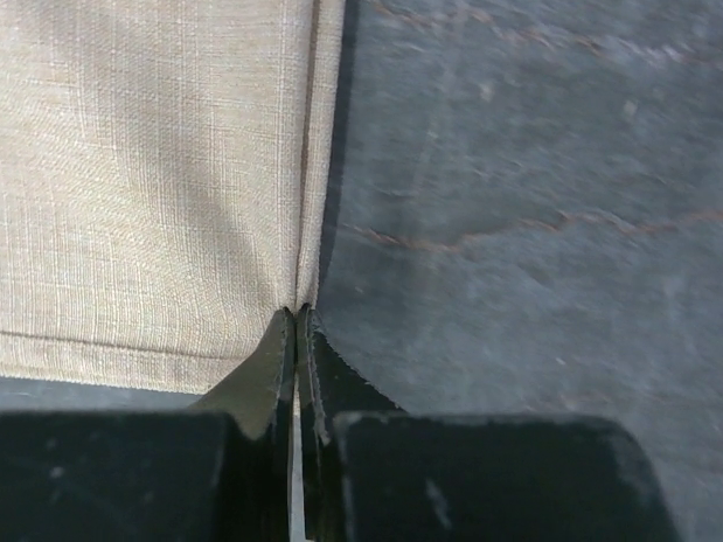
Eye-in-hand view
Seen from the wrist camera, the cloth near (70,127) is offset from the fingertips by 64 millimetres to the left.
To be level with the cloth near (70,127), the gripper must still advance 38 millimetres.
